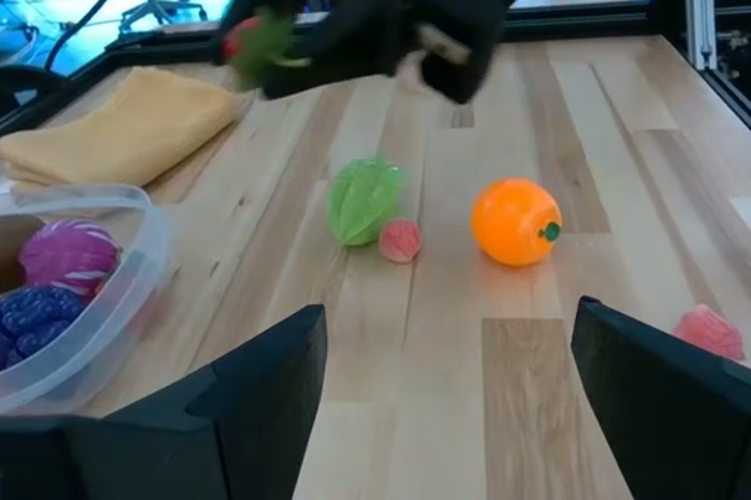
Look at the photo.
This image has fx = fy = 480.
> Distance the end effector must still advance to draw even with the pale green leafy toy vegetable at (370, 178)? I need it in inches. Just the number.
9.3
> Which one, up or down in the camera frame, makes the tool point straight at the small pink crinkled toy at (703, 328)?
down
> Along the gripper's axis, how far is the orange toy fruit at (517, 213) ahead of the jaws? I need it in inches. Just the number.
7.0
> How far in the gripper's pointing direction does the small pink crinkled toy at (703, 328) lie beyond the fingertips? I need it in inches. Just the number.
4.4
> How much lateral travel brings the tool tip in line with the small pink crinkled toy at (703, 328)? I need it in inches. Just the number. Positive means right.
5.5
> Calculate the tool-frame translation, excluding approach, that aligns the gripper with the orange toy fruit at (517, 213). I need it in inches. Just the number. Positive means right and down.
2.3, 1.1
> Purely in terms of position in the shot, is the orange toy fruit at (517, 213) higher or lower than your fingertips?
higher
